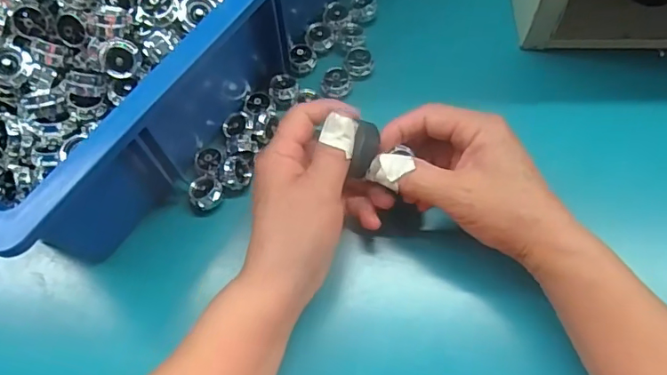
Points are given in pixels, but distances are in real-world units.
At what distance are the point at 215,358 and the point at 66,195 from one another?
11.7 cm

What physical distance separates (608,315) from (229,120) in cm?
28.3

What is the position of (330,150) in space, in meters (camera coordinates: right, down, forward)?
(-0.002, -0.023, 0.318)

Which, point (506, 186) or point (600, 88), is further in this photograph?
point (600, 88)

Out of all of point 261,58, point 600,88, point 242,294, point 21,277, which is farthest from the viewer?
point 600,88

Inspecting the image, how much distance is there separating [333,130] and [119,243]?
0.177 metres

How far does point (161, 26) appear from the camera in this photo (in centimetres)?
32.8

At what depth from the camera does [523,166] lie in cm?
30.1

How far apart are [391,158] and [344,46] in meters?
0.156

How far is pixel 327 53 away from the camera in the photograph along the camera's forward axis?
0.436 meters

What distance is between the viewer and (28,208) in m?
0.264

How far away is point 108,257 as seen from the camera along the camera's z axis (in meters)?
0.367

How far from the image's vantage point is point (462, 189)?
29.7 cm

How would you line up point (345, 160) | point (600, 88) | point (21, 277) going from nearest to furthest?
point (345, 160), point (21, 277), point (600, 88)

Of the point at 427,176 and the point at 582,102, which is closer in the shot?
the point at 427,176

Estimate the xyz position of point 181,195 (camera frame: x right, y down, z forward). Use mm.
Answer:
(-110, 6, 374)

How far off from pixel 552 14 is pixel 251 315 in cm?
31.5

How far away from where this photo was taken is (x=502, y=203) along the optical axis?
0.294 meters

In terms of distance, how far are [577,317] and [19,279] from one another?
367 millimetres

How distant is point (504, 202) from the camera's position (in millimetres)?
294

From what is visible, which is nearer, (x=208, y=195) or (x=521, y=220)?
(x=521, y=220)

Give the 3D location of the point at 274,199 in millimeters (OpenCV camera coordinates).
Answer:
(-34, 7, 296)

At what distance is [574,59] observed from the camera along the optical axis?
0.467 m
